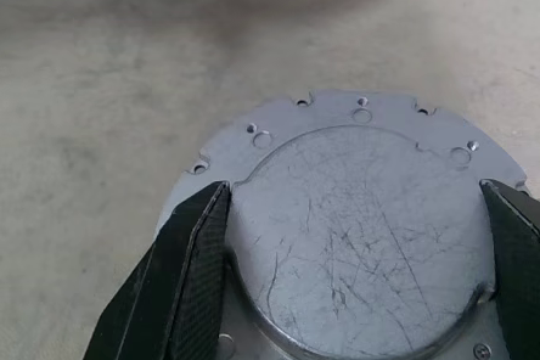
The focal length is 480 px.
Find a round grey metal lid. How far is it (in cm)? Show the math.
Pixel: (360, 236)
Endpoints: (239, 121), (468, 311)
Span in pixels = sqrt((468 - 239)^2 + (311 - 121)^2) = 298 px
Physical span: about 6.7 cm
Distance = focal length * physical span / span in pixels = 480 * 6.7 / 298 = 10.8 cm
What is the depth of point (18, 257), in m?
0.140
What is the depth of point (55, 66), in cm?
19.2
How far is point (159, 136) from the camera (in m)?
0.169
